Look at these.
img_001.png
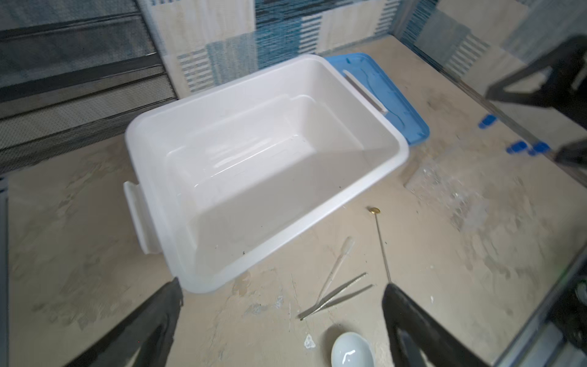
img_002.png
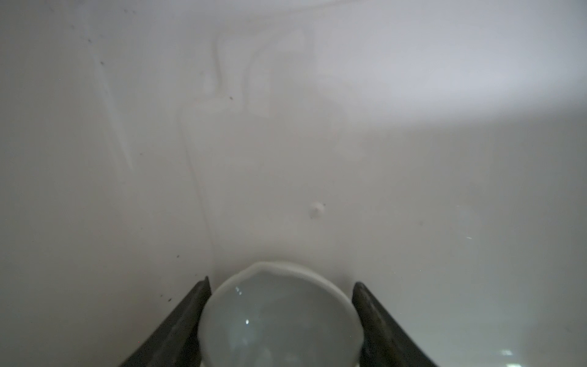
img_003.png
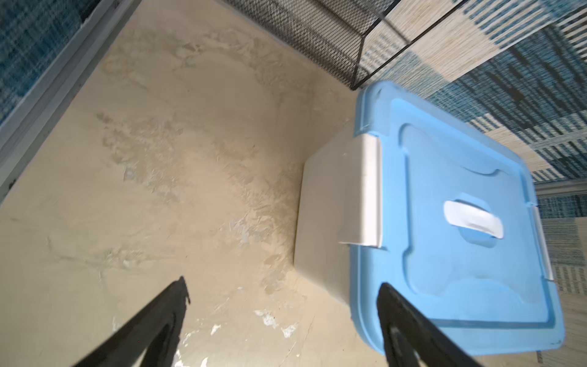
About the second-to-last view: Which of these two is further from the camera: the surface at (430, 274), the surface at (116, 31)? the surface at (430, 274)
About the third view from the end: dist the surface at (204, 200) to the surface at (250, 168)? roughly 111 mm
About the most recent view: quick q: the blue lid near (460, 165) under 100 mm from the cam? nope
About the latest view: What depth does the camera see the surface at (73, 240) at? roughly 230 mm
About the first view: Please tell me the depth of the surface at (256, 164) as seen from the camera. roughly 450 mm
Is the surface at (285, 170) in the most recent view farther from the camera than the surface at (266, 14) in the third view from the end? nope
